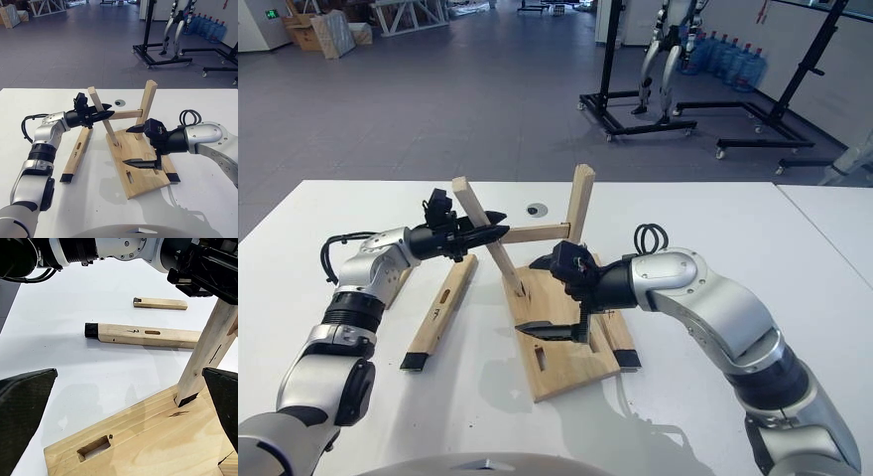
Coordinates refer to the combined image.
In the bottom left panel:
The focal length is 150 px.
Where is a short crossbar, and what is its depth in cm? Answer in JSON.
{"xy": [160, 303], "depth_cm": 37.3}
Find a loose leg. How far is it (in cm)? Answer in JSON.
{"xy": [143, 334], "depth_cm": 29.7}
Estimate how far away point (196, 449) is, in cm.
18.4
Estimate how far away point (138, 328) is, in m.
0.31
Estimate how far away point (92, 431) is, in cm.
18.7
